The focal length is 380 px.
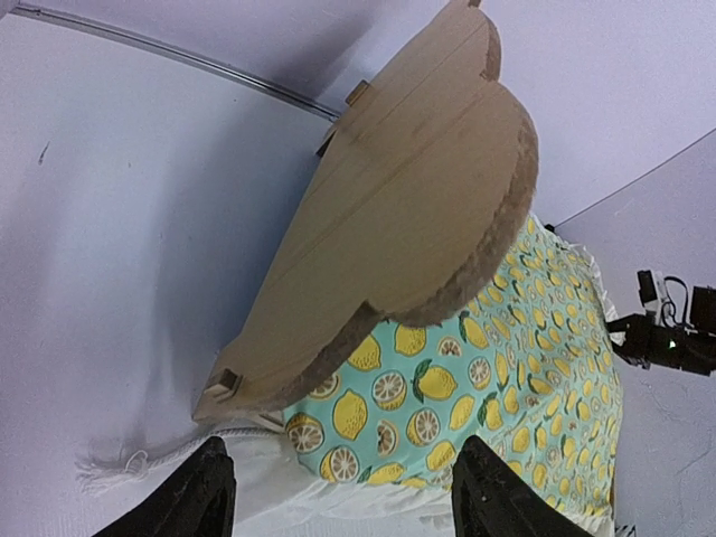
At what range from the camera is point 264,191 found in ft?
1.220

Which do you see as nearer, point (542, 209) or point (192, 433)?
point (192, 433)

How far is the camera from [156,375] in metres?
0.240

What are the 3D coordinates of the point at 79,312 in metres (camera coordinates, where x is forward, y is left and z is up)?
(0.224, 0.190, -0.035)

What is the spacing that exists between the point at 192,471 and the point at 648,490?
0.892m

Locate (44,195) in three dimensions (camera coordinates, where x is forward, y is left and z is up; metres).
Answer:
(0.234, 0.242, 0.054)

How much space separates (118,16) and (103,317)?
0.382 meters

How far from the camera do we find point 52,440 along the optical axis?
0.177 m

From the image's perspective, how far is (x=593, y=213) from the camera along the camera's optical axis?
803 mm

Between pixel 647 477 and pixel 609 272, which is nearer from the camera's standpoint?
pixel 647 477

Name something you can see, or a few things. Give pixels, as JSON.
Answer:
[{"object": "headboard", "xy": [402, 212]}, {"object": "blanket", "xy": [493, 370]}]

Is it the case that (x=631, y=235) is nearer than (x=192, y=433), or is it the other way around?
(x=192, y=433)

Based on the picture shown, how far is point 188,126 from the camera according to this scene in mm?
348

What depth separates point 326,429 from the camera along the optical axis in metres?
0.203

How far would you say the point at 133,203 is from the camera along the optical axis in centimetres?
28.3

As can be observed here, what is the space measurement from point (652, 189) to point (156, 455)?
99.6 centimetres

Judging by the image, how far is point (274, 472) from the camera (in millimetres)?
248

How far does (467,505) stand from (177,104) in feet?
1.347
